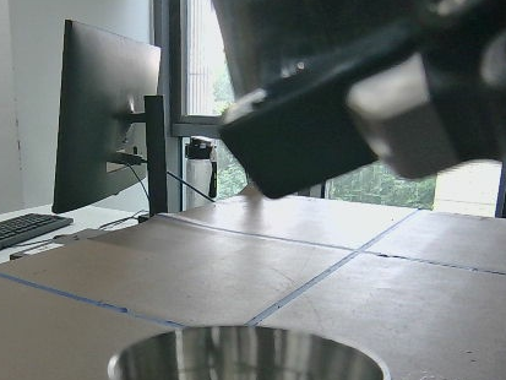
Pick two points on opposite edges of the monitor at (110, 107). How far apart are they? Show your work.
Real size ≈ 31.1 cm
Edge pixels: (109, 194), (111, 33)
Size in the image = √((111 - 109)² + (194 - 33)²) = 161 px
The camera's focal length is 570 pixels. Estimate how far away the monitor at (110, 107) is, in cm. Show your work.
Depth = focal length × real size / size in the image = 570 × 31.1 / 161 = 110.1 cm
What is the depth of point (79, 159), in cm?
101.5
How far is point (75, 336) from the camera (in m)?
0.576
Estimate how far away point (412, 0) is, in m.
0.100
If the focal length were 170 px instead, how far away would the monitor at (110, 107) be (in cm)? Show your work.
Depth = focal length × real size / size in the image = 170 × 31.1 / 161 = 32.8 cm
